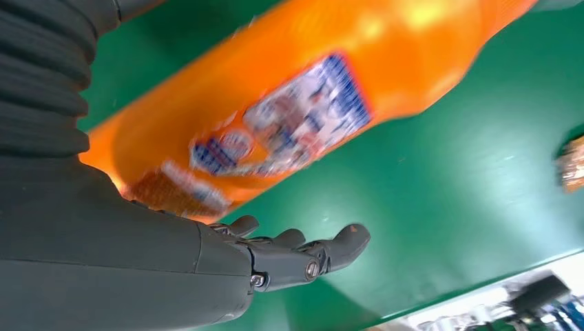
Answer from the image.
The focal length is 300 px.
(1) Give me the depth of the point at (501, 47).
Solution: Maybe 23.2 centimeters.
(2) Can you see whether the point at (410, 126) or the point at (570, 299) is farther from the camera?
Solution: I'd go with the point at (570, 299).
(3) For this image, determine the depth of the point at (511, 38).
Solution: 22.8 centimeters, roughly.
(4) Give me the direct distance from the point at (511, 38) to the point at (501, 47).
Solution: Around 0.8 centimeters.
(5) How far off is the point at (570, 299) from the point at (410, 126)?
Solution: About 82.9 centimeters apart.
